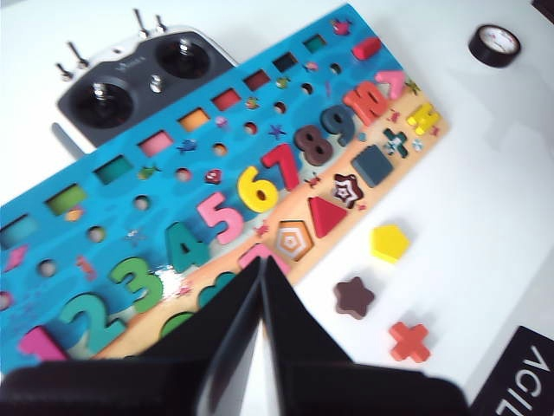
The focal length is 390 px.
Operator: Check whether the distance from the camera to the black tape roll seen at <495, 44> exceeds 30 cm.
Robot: Yes.
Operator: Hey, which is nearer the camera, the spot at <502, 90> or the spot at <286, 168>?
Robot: The spot at <286, 168>.
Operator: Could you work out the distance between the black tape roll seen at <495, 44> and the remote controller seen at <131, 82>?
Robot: Approx. 46.2 cm.
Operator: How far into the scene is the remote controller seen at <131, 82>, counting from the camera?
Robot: Approx. 34.2 cm.
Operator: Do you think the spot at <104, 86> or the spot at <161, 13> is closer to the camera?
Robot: The spot at <104, 86>.
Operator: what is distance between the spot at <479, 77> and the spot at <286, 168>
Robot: Approx. 31.2 cm.
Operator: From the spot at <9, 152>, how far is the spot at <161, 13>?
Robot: Approx. 23.8 cm.
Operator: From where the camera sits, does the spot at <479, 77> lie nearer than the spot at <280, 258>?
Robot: No.
